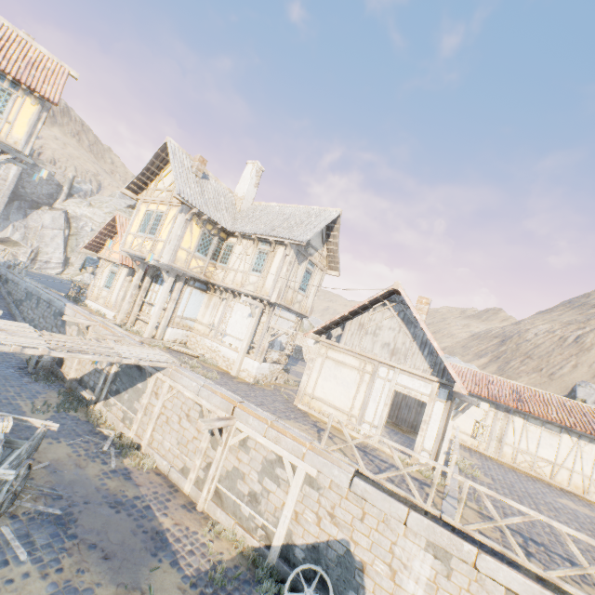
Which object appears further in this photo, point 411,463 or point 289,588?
point 411,463

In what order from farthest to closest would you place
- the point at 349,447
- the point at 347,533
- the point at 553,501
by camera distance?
the point at 553,501 > the point at 349,447 > the point at 347,533

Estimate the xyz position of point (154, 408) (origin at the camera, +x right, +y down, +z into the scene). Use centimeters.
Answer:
(-567, 442, 1183)

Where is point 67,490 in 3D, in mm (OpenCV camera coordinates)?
(-6502, 5451, 8406)

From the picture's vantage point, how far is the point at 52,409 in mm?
12250

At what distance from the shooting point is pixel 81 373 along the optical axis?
1479 centimetres

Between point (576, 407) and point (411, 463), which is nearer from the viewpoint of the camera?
point (411, 463)

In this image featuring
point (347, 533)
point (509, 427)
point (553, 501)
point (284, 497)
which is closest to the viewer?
point (347, 533)

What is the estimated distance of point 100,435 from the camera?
38.1 feet

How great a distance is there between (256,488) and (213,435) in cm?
229

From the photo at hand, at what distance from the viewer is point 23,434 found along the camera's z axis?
33.1 feet

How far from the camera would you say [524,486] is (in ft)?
41.8

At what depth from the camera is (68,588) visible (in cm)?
598

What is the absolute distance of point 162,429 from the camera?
11.4 metres

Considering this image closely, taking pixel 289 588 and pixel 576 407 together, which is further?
pixel 576 407

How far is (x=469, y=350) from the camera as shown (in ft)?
228

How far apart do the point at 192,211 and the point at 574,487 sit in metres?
23.1

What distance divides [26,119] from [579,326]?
81869 millimetres

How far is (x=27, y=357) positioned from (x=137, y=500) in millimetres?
12642

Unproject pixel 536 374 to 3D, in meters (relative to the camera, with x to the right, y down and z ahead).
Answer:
(38.90, 12.46, 48.34)

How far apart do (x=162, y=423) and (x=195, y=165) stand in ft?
41.1

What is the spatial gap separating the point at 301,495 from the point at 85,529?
17.9ft

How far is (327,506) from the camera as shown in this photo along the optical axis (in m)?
7.95
